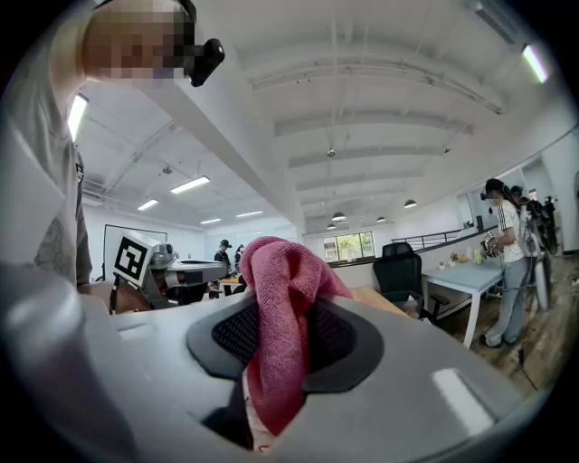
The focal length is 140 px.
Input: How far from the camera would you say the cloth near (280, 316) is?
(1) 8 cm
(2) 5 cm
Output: (1)
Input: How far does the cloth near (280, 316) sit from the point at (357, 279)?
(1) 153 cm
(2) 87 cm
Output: (1)
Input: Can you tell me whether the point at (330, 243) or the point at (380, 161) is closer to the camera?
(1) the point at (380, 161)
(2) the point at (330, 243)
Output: (1)
